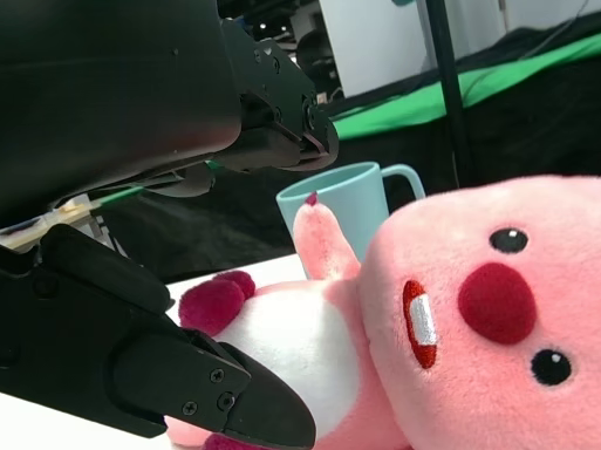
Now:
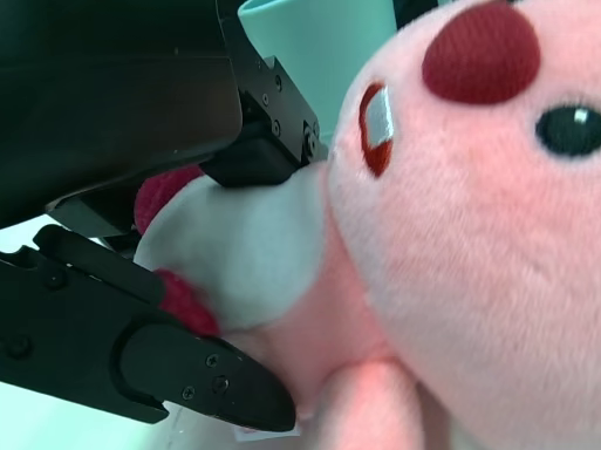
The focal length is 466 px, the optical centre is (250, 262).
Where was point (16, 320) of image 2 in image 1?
on the gripper
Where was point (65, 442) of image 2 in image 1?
out of view
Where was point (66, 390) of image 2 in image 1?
on the gripper
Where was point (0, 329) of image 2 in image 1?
on the gripper
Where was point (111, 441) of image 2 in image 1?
out of view
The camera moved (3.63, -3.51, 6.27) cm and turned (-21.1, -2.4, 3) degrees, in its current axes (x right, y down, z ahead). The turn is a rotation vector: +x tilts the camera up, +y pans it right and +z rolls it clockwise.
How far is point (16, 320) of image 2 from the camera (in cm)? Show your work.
Match in image 1: it moves with the camera, so can't triangulate
Depth ≈ 7.9 cm
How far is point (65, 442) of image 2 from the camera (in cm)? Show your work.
Match in image 1: out of view, so can't triangulate
Depth ≈ 18.5 cm
